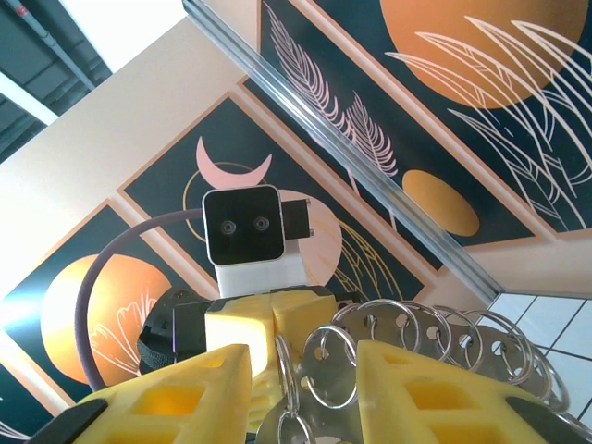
Along the optical axis, what's the offset from the spot at pixel x=225, y=124 to the spot at pixel x=158, y=18? [mm] Just the number.
Answer:
347
Which sits further from the lens, the spot at pixel x=589, y=177 or the spot at pixel x=43, y=285?
Answer:
spot at pixel x=43, y=285
Which is nearer to the camera, would you say: the spot at pixel x=42, y=308 or the spot at pixel x=485, y=407?
Answer:
spot at pixel x=485, y=407
